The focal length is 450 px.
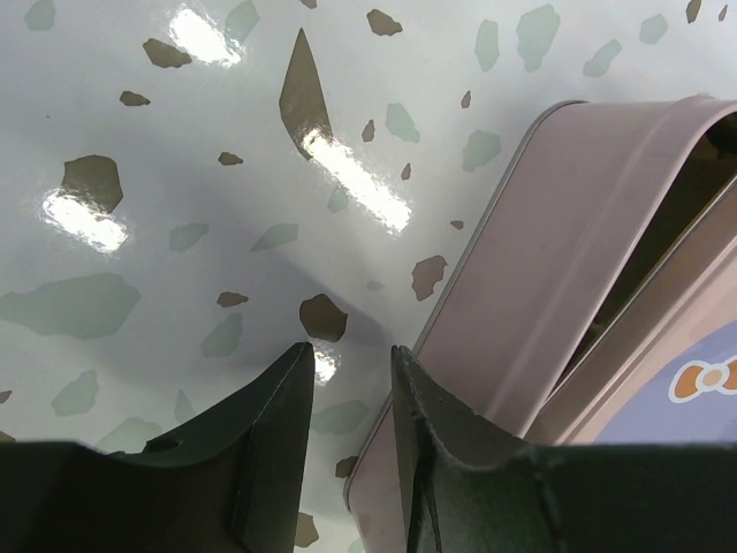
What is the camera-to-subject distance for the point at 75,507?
0.109 feet

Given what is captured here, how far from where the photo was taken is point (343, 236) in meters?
0.14

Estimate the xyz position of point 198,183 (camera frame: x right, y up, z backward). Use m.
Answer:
(-0.049, 0.027, -0.123)

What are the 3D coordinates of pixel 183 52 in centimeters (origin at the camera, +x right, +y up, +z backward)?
(-4.8, 5.7, -11.2)

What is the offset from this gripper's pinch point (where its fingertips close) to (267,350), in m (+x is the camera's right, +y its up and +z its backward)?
(-0.027, 0.001, 0.002)

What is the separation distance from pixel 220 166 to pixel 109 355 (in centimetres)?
6.4

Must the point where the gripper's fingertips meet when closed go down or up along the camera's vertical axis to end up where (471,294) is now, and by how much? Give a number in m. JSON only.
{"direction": "up", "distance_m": 0.020}

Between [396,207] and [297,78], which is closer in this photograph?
[297,78]

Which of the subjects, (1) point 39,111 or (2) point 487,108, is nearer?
(1) point 39,111

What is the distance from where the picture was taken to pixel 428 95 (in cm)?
13.5

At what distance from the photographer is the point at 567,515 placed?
0.100 feet

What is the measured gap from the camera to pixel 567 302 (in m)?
0.11

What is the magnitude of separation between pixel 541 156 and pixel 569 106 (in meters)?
0.02

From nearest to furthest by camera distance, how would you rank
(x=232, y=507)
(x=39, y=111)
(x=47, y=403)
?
1. (x=232, y=507)
2. (x=39, y=111)
3. (x=47, y=403)

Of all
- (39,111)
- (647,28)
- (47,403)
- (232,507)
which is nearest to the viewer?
(232,507)

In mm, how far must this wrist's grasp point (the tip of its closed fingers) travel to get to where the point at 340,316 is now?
13

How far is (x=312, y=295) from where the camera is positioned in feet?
0.47

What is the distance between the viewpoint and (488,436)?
7.7 centimetres

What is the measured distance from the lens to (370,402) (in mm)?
166

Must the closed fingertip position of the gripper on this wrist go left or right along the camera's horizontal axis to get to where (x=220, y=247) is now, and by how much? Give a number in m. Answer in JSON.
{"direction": "left", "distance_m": 0.037}

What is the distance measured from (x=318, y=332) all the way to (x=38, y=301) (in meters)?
0.08

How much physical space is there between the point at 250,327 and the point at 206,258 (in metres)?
0.03

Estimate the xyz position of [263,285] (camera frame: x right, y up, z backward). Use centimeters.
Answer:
(-3.5, -0.2, -13.8)

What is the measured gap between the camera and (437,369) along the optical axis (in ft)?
0.49

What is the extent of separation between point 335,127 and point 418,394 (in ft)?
0.26

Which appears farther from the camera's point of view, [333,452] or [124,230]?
[333,452]

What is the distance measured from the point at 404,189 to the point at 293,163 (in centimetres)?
3.6
